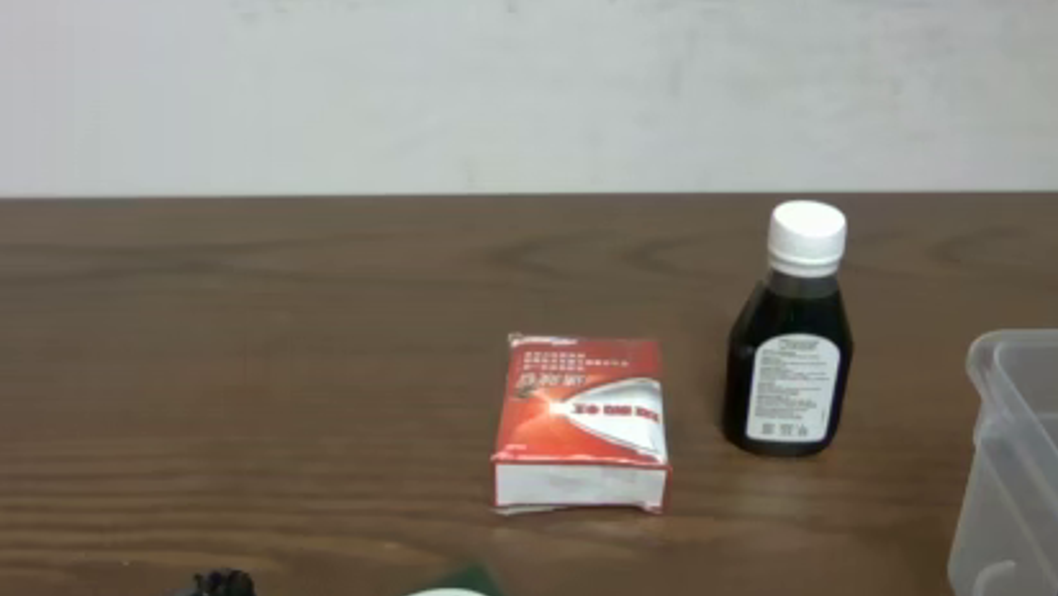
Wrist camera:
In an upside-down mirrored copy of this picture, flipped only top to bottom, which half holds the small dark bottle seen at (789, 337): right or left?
right
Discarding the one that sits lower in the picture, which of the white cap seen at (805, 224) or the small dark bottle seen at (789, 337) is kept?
the white cap
